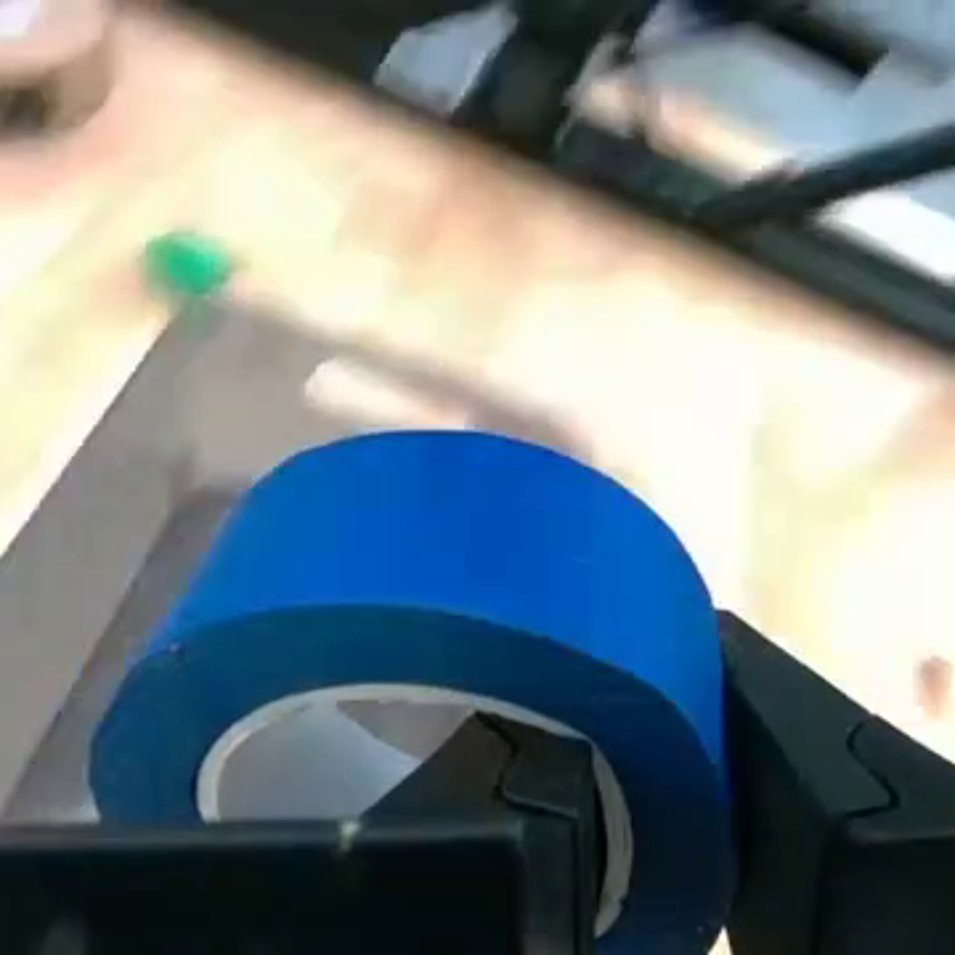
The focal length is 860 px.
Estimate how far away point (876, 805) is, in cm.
6.0
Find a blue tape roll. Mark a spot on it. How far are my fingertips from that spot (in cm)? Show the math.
Where the fingertips would meet: at (635, 637), depth ≈ 11.0 cm
Blue tape roll: at (431, 624), depth ≈ 7.0 cm
Ahead = object depth - fingertip depth = 7.0 - 11.0 = -4.0 cm
Right of the fingertips ≈ -2.0 cm
Down from the fingertips ≈ -0.8 cm
Straight-line distance = sqrt(ahead^2 + right^2 + down^2) = sqrt((-4.0)^2 + (-2.0)^2 + (-0.8)^2) = 4.5 cm
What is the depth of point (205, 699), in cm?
7.7
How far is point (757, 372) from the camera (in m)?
0.489
